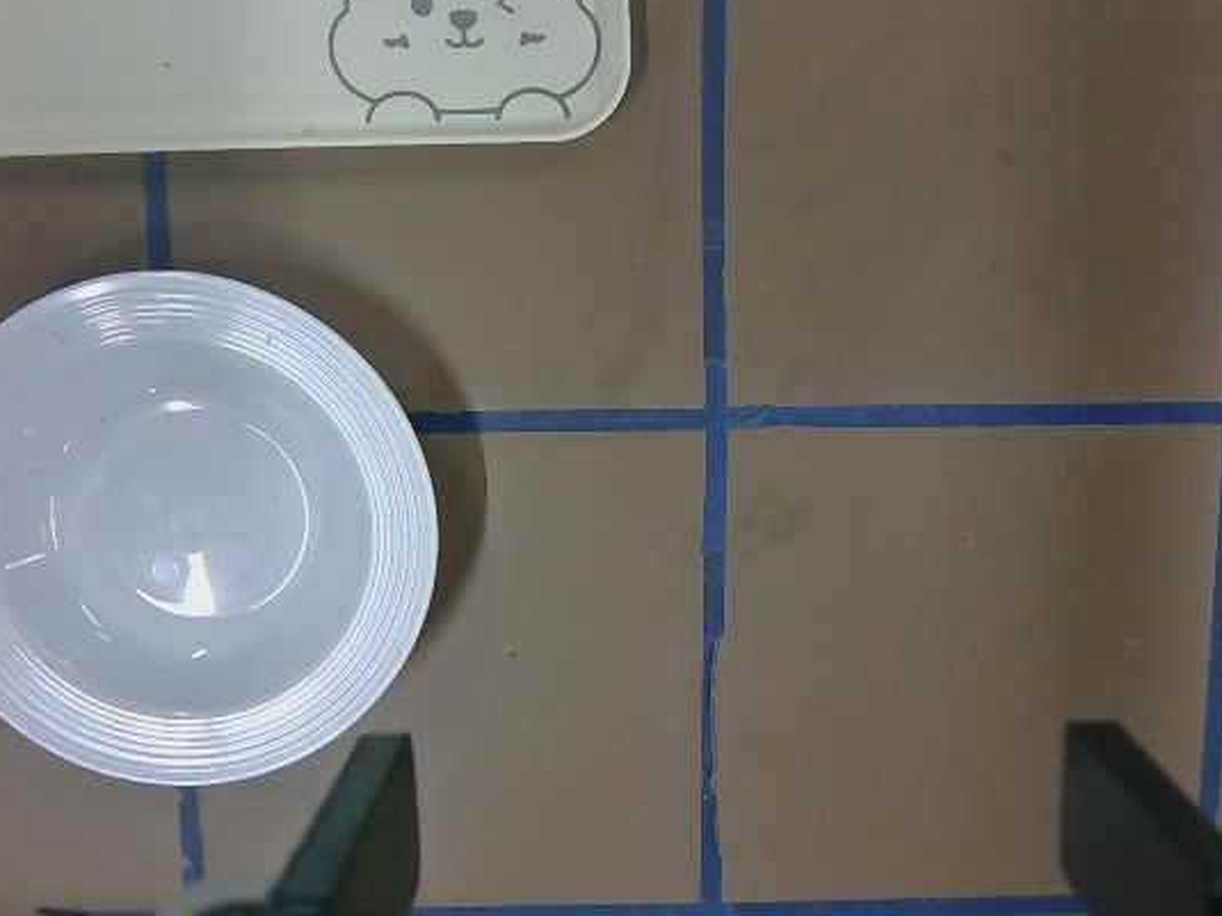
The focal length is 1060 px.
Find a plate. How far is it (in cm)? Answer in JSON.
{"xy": [179, 505], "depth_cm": 47.3}
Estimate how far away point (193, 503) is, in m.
0.47
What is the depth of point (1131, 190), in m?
0.47
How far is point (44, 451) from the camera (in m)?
0.46
